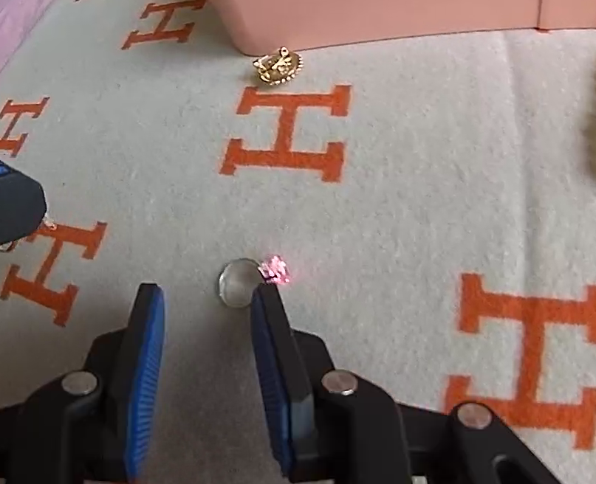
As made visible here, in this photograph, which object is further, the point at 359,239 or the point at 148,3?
the point at 148,3

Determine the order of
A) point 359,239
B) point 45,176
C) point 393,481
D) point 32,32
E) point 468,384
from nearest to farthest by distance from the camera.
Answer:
1. point 393,481
2. point 468,384
3. point 359,239
4. point 45,176
5. point 32,32

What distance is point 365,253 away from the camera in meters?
0.133

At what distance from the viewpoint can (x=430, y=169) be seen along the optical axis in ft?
0.456

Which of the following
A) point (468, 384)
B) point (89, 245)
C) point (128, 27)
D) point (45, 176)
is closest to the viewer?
point (468, 384)

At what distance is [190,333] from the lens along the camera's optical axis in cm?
13.5

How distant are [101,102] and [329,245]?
0.141 meters

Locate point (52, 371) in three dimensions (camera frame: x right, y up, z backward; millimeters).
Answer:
(-84, -49, -139)

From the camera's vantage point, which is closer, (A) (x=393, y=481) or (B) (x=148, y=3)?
(A) (x=393, y=481)

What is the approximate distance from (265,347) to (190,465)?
5.0 cm

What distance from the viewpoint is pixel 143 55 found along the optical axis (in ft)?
0.687

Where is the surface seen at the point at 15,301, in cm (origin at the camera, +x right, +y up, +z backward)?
(-11.3, -2.8, -15.7)

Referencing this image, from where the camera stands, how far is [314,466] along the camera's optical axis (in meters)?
0.073

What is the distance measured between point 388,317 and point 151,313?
0.206 ft

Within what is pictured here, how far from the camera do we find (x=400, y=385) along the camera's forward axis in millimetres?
113

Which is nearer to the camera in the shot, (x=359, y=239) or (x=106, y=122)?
(x=359, y=239)

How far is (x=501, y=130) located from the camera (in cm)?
13.7

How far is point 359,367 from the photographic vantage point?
118 mm

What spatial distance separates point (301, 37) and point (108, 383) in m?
0.151

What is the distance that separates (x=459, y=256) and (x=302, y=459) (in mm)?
76

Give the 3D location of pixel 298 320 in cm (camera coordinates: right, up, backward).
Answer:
(0.1, -2.2, -12.8)

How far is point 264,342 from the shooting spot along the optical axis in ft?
0.327

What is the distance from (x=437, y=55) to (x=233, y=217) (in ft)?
0.326
